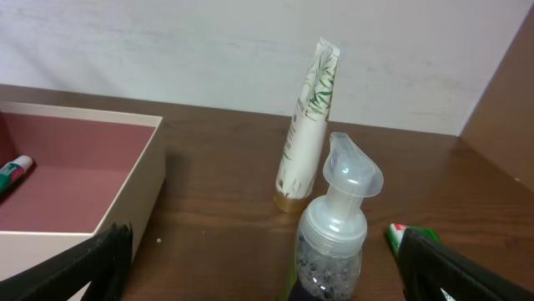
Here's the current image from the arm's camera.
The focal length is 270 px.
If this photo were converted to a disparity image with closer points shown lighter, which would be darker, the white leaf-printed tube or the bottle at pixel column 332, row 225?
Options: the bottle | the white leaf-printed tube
the white leaf-printed tube
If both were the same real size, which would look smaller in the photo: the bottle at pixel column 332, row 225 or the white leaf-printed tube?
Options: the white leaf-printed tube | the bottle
the white leaf-printed tube
